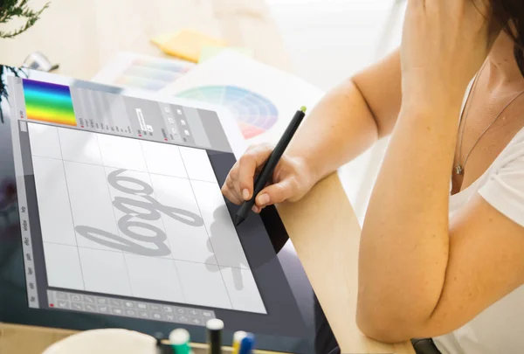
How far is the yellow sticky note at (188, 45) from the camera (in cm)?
177.3
